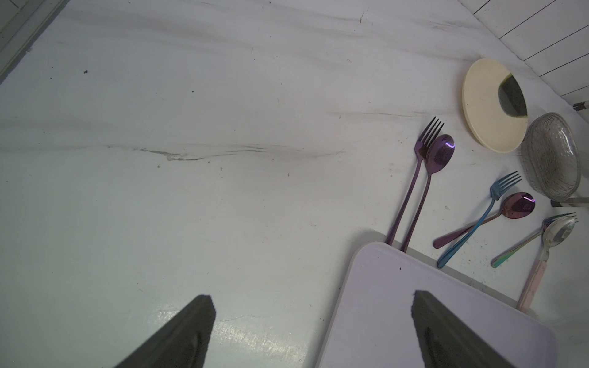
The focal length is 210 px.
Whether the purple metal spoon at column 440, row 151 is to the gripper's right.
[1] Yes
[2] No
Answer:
[1] Yes
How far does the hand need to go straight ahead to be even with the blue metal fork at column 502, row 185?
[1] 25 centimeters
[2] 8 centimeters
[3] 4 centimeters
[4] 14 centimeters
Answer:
[1] 25 centimeters
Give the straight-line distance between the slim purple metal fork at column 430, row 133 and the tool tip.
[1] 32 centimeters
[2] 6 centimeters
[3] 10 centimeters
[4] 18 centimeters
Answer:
[1] 32 centimeters
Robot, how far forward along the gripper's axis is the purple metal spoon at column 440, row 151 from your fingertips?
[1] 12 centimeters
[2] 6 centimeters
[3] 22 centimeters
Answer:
[3] 22 centimeters
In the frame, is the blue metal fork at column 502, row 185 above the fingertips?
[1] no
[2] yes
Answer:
[2] yes
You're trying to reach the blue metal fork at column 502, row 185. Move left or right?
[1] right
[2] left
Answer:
[1] right
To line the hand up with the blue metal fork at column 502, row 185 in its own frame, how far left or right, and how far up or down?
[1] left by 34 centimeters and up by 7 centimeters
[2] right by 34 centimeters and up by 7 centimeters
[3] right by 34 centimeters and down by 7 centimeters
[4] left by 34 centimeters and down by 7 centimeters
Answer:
[3] right by 34 centimeters and down by 7 centimeters
